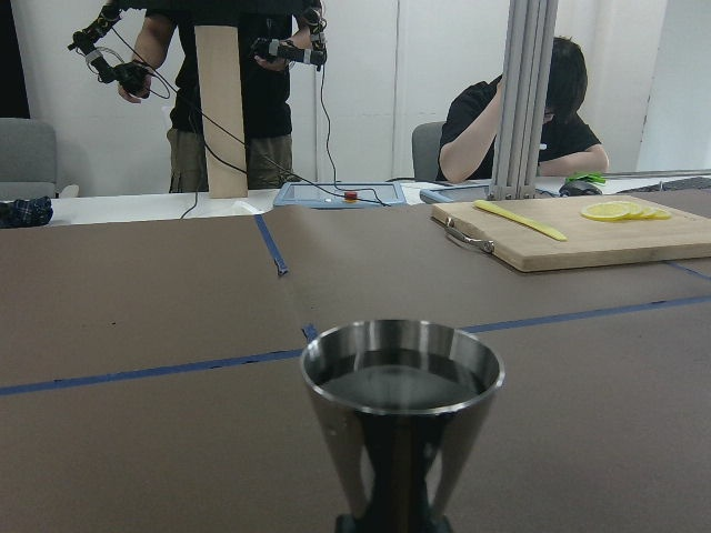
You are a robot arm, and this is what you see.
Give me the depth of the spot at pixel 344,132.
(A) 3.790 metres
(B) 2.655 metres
B
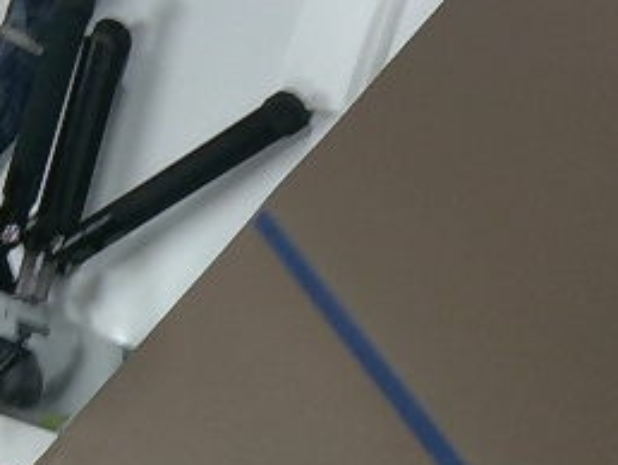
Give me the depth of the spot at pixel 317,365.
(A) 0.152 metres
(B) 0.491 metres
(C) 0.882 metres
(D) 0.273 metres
B
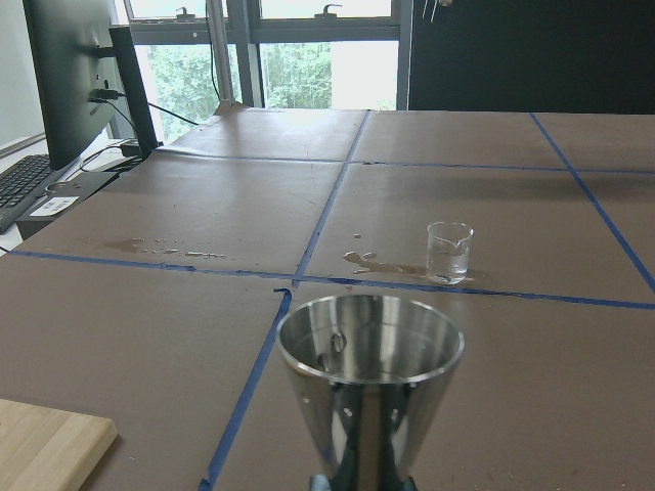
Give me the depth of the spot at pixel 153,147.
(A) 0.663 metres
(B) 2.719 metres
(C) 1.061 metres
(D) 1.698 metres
C
